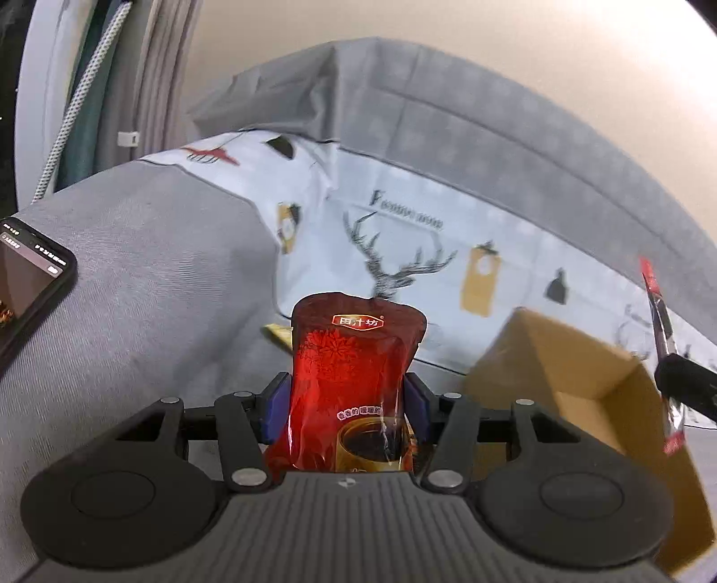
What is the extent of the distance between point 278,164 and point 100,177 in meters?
0.252

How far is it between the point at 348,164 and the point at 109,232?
42.5cm

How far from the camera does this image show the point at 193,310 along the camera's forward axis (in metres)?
0.211

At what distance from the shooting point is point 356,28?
22.19 inches

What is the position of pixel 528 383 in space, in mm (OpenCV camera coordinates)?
(175, 82, 287)

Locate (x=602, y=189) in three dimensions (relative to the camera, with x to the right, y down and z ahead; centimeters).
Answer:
(52.0, -22.8, 51.2)

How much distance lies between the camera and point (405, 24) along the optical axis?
54.3 cm

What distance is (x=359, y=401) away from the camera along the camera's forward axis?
0.459 feet

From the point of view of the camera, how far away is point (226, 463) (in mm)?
62

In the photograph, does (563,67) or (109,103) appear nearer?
(109,103)

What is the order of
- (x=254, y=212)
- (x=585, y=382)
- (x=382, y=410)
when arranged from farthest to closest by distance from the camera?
(x=585, y=382) → (x=254, y=212) → (x=382, y=410)

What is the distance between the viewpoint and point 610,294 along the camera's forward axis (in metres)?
0.561

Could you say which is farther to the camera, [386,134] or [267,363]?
[386,134]

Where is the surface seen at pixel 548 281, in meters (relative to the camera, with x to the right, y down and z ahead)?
(0.374, -0.034, 0.550)

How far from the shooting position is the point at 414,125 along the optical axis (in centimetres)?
51.2

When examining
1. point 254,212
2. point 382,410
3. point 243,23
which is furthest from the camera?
point 243,23

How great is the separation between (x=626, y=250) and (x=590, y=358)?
0.367 m

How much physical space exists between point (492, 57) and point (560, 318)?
585 mm

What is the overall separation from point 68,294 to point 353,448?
165 mm

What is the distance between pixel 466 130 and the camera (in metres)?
0.507

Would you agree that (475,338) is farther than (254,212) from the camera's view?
Yes

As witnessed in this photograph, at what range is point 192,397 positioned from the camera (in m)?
0.237

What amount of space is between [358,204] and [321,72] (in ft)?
0.820
